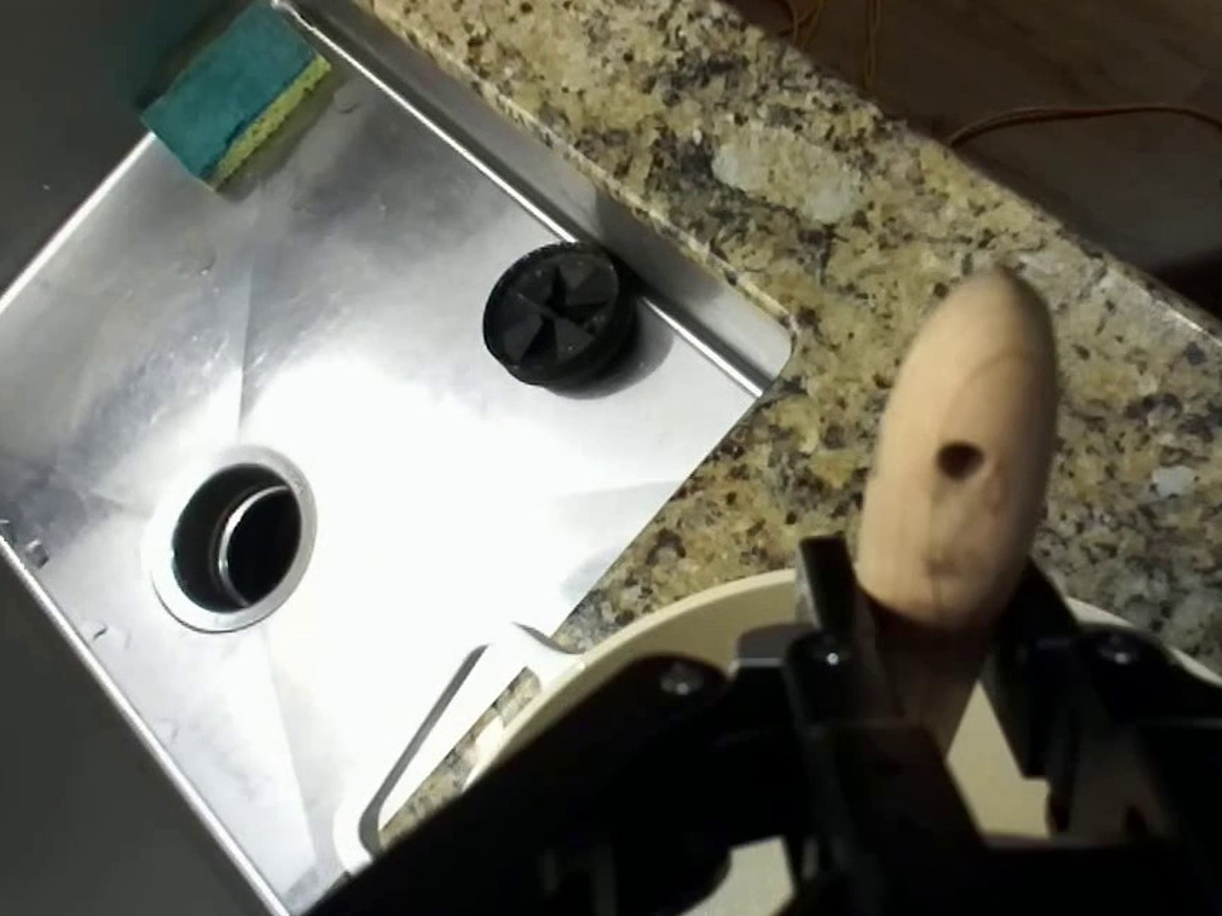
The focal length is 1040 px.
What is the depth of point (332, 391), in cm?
63.0
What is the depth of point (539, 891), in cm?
9.3
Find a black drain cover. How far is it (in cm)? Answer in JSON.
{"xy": [559, 322], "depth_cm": 56.5}
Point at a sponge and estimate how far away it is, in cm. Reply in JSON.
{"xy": [254, 69], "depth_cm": 66.4}
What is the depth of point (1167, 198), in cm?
122.1
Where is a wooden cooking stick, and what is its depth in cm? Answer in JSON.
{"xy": [950, 517], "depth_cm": 13.9}
